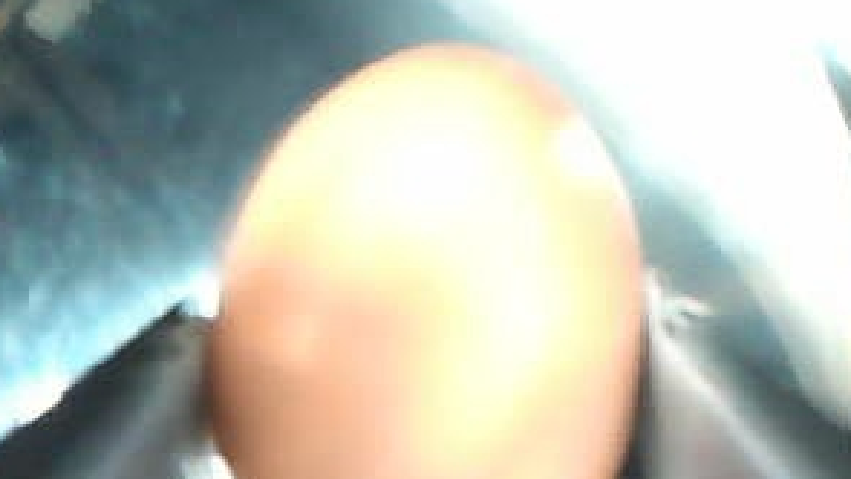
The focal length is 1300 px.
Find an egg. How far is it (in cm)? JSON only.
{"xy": [431, 321], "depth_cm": 10.9}
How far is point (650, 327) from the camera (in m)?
0.125
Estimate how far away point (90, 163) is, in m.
0.171
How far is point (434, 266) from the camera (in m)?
0.110
